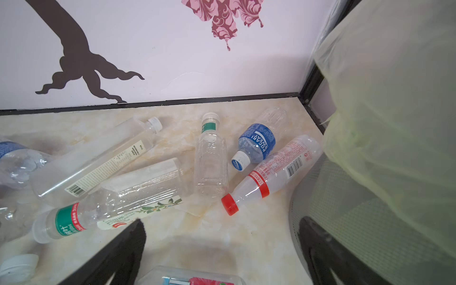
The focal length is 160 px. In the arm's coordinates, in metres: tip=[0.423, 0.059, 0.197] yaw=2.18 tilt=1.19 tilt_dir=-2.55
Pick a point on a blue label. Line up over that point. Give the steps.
Blue label: at (257, 133)
Where the gripper would land: (214, 262)
Error right in the picture ≈ 0.078 m
Error up in the picture ≈ 0.178 m
Picture right, in the arm's axes = (cos(yaw), sin(yaw)) = (cos(2.18), sin(2.18)) = (-0.572, 0.820)
Picture up, in the arm's axes = (-sin(yaw), cos(yaw)) = (-0.820, -0.572)
Move = error right × picture right + error up × picture up = 0.078 × (-0.572, 0.820) + 0.178 × (-0.820, -0.572) = (-0.191, -0.038) m
Goal = tip + move = (0.423, 0.059) + (-0.191, -0.038) = (0.232, 0.021) m
Length of the move = √((-0.191)² + (-0.038)²) = 0.195 m
Lined up to begin with (within 0.02 m)? 0.195 ≥ 0.02, so no
